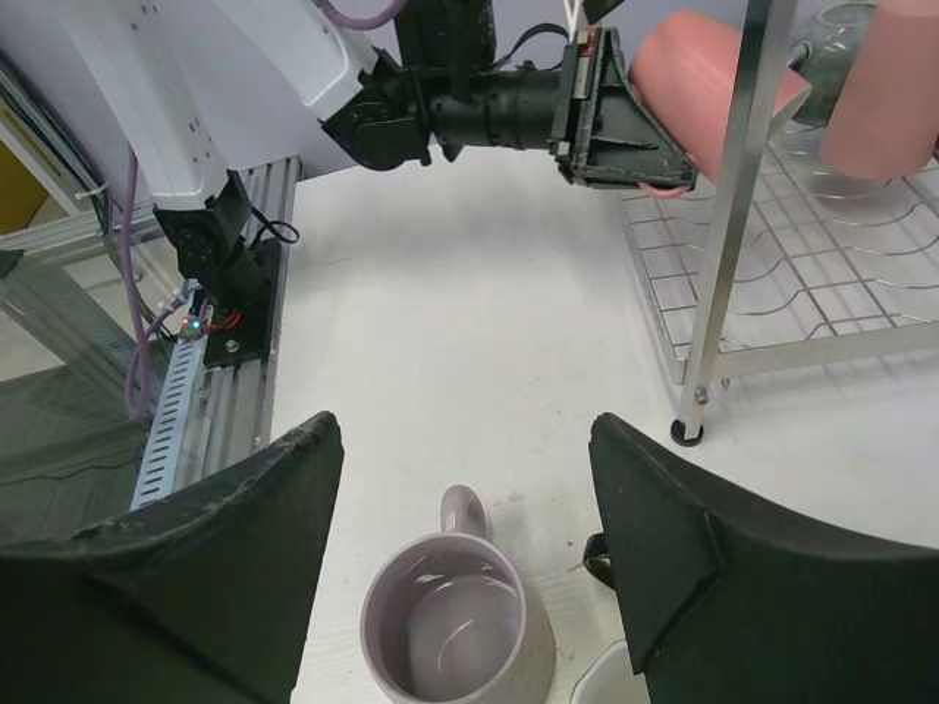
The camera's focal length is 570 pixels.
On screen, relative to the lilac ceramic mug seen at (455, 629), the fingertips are higher.
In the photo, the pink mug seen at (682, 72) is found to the right of the gripper.
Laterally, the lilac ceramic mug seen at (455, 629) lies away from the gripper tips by 0.9 centimetres to the left.
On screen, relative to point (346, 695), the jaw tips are higher.
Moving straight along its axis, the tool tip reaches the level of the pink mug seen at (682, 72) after 30.0 centimetres.
